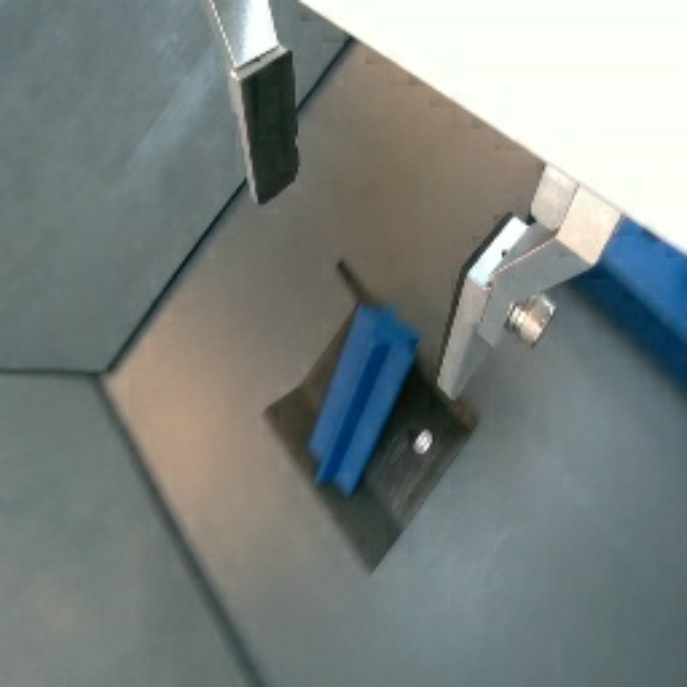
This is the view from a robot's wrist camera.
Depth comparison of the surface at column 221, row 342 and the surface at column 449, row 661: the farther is the surface at column 221, row 342.
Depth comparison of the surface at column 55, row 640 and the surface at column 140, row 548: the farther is the surface at column 140, row 548.
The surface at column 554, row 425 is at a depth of 0.304 m.
